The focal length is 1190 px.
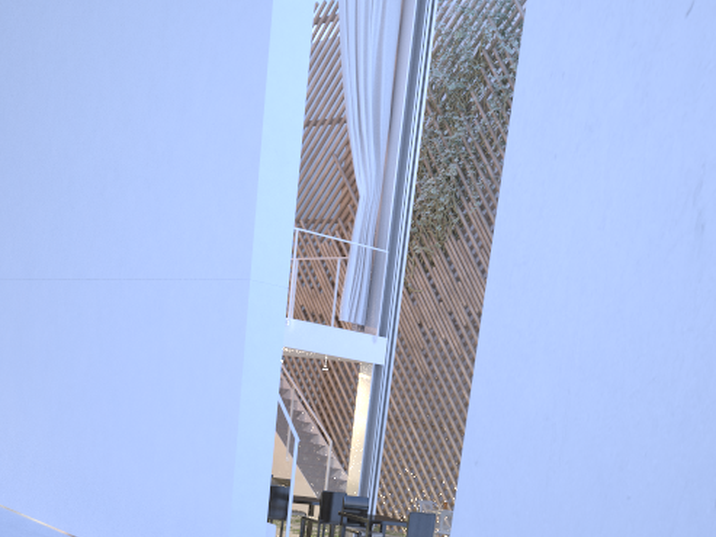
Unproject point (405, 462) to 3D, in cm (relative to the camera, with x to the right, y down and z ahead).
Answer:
(38, 148, 1067)

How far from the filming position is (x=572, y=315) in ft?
3.50

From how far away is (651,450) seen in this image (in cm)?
96

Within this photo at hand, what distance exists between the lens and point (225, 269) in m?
6.00

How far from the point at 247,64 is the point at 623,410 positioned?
5153mm

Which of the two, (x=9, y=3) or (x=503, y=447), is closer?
(x=503, y=447)

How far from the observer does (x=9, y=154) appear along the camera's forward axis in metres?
8.55

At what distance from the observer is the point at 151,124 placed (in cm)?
681

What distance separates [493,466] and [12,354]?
7.57 metres

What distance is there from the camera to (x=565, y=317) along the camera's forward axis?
1075 millimetres

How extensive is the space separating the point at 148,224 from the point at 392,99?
7.89ft

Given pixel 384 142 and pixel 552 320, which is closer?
pixel 552 320

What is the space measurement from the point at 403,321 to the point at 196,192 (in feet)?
15.9

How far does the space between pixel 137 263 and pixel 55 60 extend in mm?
1606

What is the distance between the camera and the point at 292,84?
594cm

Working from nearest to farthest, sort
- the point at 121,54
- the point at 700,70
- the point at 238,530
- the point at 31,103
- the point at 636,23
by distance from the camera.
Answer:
the point at 700,70 < the point at 636,23 < the point at 238,530 < the point at 121,54 < the point at 31,103

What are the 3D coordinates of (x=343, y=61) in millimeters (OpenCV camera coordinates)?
(-70, -1093, 8452)

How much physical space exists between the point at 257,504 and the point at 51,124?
9.92ft

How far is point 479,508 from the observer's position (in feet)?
3.68

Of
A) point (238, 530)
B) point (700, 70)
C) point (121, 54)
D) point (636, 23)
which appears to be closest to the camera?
point (700, 70)

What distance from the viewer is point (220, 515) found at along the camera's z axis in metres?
5.78

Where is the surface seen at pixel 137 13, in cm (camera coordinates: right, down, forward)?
(-105, -109, 706)

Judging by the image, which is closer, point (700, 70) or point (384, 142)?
point (700, 70)
